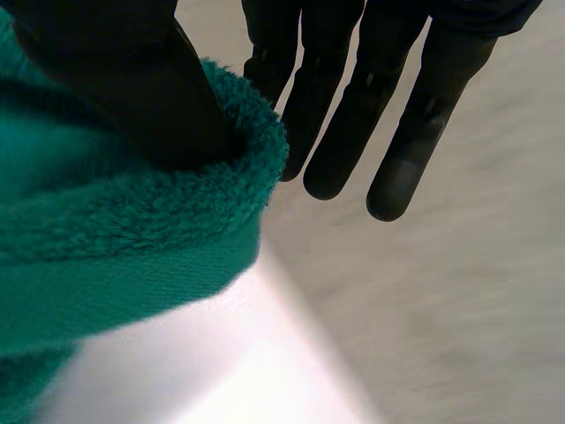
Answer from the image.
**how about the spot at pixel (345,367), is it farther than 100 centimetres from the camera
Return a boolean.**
False

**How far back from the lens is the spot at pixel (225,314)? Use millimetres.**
452 millimetres

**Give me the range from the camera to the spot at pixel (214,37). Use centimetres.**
70.0 centimetres

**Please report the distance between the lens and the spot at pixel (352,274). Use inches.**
22.1 inches

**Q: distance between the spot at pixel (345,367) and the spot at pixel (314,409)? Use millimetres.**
101 millimetres

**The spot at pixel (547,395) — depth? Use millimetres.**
451 millimetres

